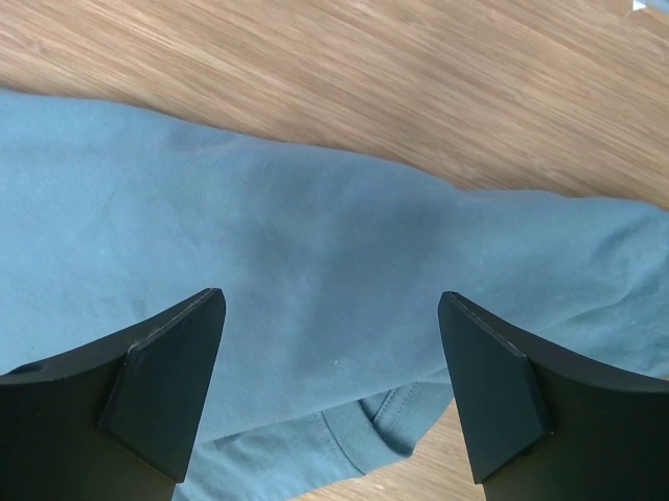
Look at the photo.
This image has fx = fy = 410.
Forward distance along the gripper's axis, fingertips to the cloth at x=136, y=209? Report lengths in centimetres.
5.9 cm

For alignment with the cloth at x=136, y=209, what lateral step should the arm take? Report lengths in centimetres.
9.4 cm to the left

